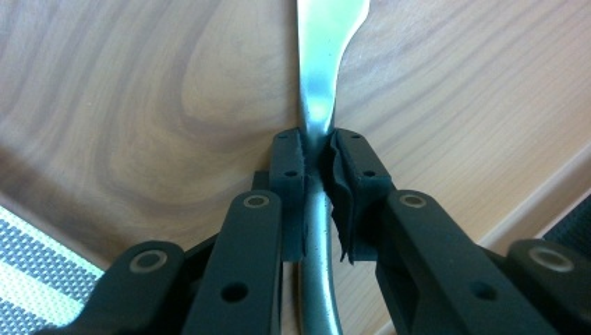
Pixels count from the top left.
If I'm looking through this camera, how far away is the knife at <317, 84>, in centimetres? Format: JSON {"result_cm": 9.5}
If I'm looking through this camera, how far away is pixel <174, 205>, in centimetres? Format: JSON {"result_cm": 10.2}
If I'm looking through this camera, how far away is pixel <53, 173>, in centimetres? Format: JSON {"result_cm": 8.9}
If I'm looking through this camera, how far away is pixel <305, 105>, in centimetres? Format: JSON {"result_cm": 9.6}
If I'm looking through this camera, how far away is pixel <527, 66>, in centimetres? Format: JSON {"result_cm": 12.6}
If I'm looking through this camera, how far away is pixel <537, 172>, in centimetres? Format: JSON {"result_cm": 14.6}
